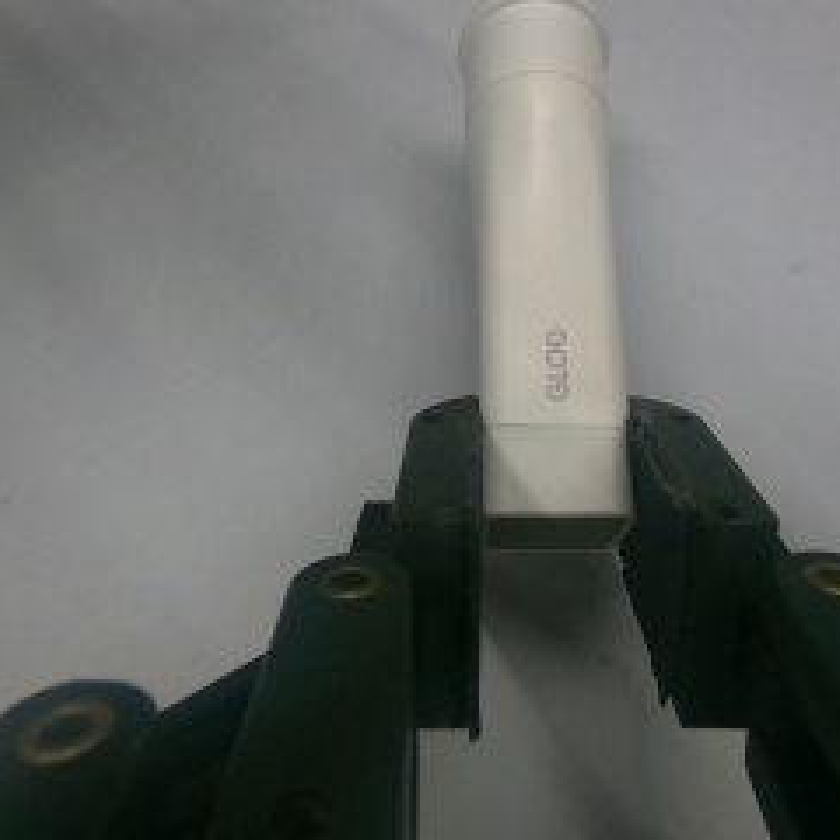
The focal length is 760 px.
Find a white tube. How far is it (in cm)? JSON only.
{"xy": [533, 47], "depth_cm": 9.8}
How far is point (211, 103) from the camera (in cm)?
15.7
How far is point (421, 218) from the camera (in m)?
0.142
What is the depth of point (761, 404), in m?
0.121
